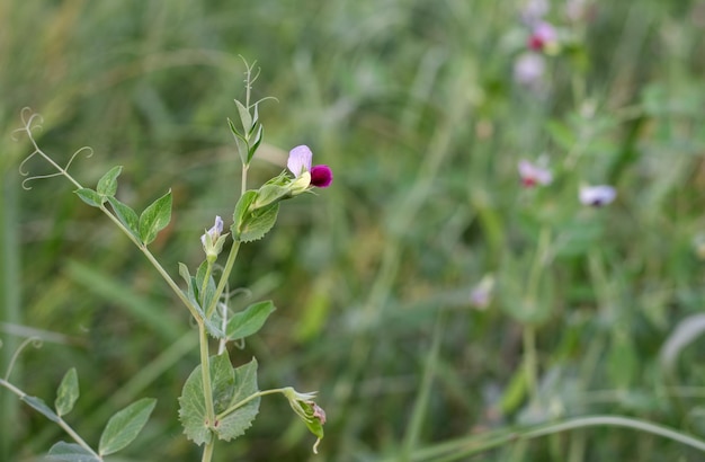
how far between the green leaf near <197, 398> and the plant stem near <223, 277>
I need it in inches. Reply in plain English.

~2.6 inches

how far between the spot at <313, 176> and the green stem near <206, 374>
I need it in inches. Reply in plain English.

~4.0 inches

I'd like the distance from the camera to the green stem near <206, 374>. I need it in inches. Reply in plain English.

24.6 inches from the camera.

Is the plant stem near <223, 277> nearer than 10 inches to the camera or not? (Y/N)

N

